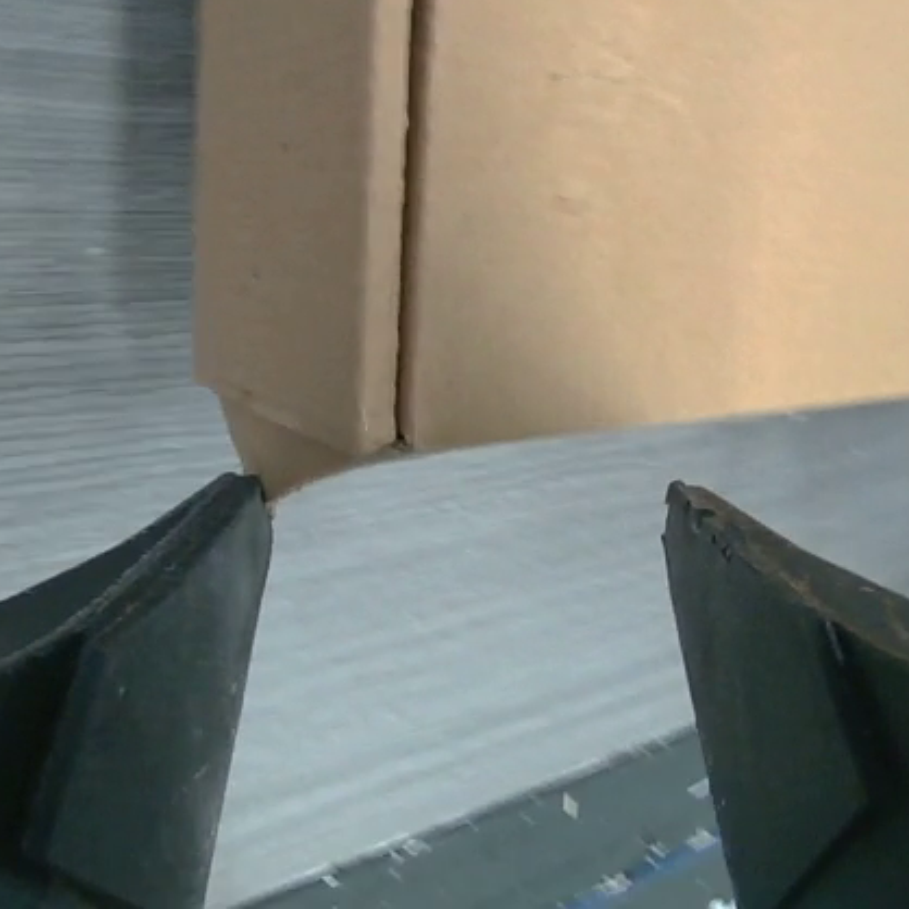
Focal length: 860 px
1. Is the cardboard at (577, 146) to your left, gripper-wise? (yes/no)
No
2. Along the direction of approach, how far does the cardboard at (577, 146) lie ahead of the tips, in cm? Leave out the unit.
4
